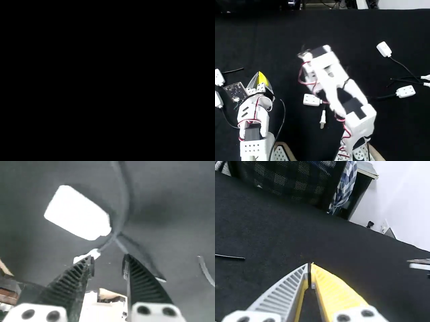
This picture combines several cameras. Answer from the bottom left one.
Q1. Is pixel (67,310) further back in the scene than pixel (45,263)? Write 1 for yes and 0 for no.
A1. 0

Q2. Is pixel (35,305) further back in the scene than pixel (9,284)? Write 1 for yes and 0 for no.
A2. 0

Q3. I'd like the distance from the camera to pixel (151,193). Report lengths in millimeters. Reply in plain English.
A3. Roughly 134 millimeters from the viewpoint.

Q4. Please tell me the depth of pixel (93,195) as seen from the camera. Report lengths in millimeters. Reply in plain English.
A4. About 138 millimeters from the camera.

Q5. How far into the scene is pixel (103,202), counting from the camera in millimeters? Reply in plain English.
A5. Estimated at 142 millimeters.

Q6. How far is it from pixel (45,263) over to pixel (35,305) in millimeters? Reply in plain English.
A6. ~139 millimeters

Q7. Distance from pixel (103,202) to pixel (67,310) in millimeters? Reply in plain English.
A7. 96 millimeters or so.

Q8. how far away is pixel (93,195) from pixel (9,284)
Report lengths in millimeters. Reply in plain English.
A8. It comes to 216 millimeters.

